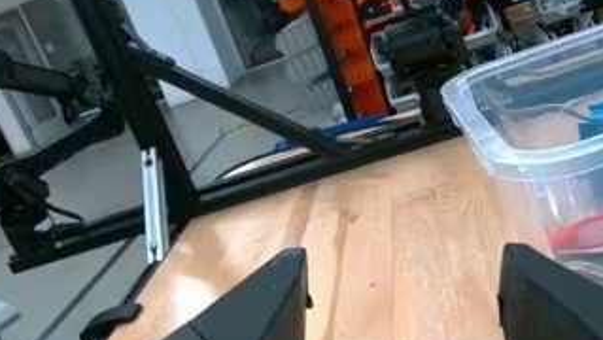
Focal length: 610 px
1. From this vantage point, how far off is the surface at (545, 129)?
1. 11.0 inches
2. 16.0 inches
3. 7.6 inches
2
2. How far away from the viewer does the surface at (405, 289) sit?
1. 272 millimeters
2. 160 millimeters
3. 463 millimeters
3
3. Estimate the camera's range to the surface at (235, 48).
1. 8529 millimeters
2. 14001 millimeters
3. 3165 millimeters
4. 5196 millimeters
4
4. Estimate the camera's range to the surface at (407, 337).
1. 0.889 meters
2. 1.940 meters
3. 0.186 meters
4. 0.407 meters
4
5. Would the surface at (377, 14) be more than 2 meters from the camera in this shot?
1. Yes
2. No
1
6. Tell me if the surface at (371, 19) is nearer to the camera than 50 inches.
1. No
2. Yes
1
